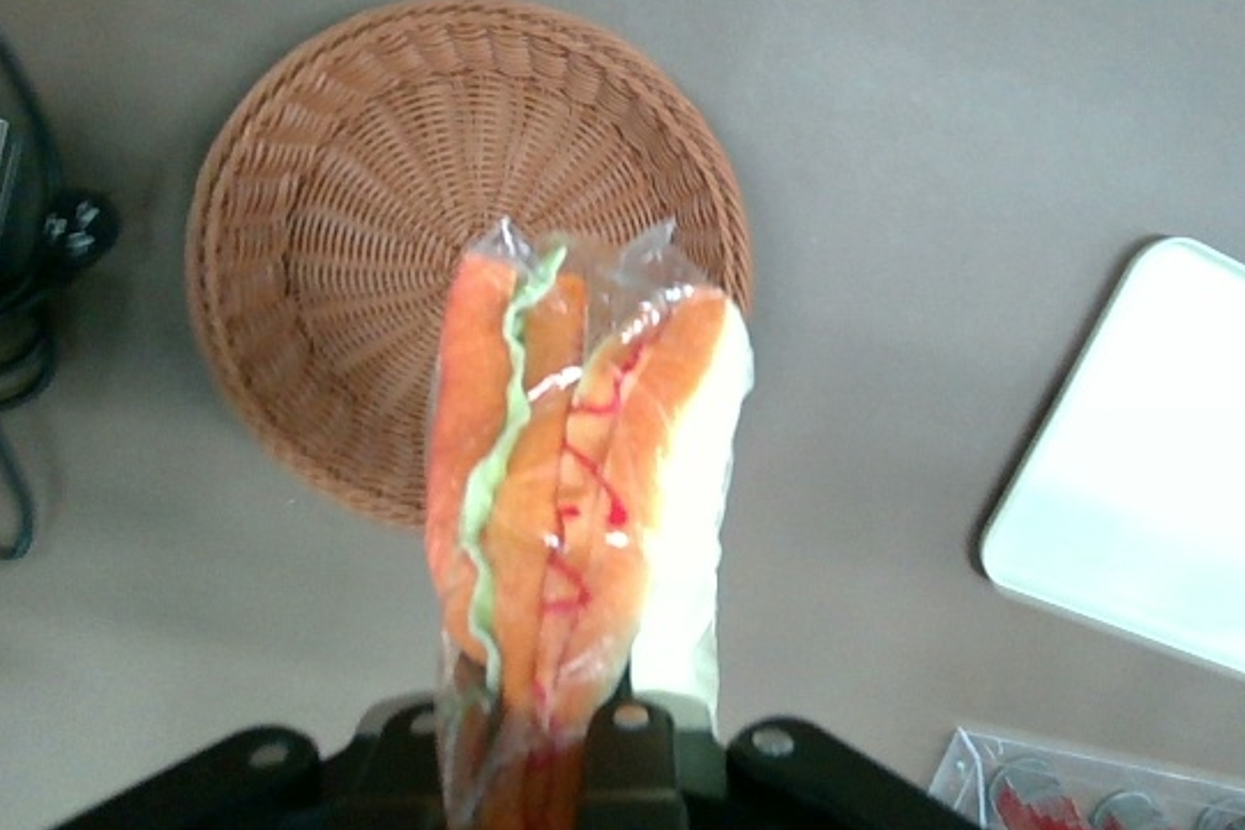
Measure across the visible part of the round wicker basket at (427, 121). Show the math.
Real size ≈ 28.2 cm
Opposite edges: (217, 381), (667, 80)
Size in pixels = √((667 − 217)² + (381 − 80)²) = 541 px
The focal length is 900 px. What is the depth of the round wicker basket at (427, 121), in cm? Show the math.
Depth = focal length × real size / size in pixels = 900 × 28.2 / 541 = 46.9 cm
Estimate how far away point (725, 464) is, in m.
0.156
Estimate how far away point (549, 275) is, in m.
0.176
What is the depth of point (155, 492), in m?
0.527
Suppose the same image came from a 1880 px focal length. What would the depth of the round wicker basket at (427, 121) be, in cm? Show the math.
Depth = focal length × real size / size in pixels = 1880 × 28.2 / 541 = 98.0 cm
